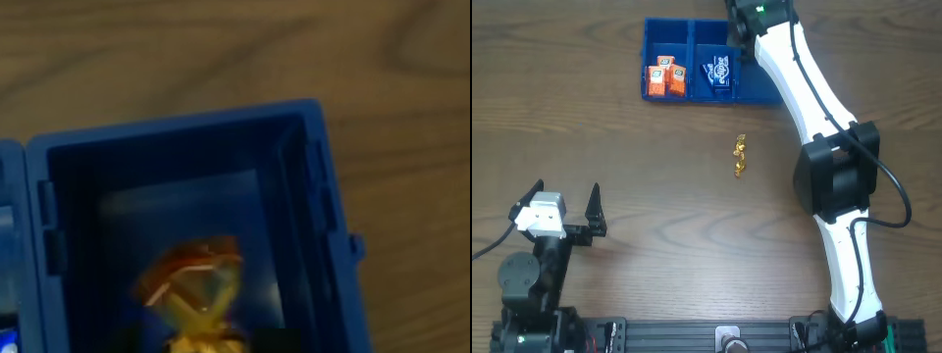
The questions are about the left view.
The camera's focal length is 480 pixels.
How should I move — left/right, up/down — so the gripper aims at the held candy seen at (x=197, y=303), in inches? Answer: 0.1 left / 0.5 up
